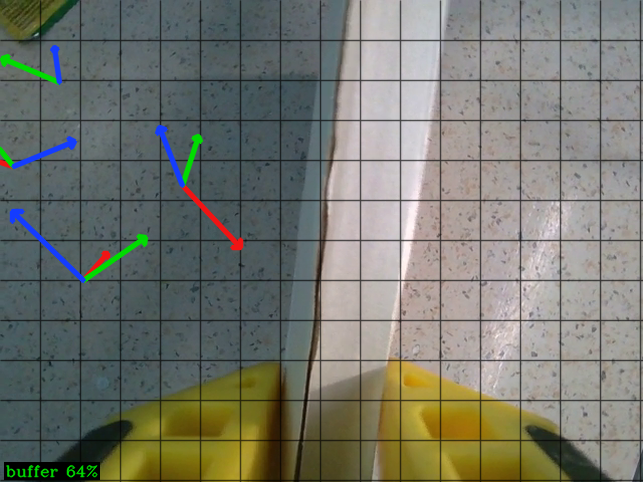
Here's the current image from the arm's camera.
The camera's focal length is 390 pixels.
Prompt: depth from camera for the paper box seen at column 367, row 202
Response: 72 millimeters

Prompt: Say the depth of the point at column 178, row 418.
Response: 69 millimeters

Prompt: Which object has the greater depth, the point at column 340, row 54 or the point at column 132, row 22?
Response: The point at column 132, row 22

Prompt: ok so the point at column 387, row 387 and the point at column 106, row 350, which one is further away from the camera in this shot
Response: The point at column 106, row 350

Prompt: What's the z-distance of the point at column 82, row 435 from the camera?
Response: 214 millimeters

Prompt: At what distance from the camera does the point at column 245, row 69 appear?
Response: 233 millimeters

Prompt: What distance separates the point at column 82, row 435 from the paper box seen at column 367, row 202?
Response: 230 millimeters

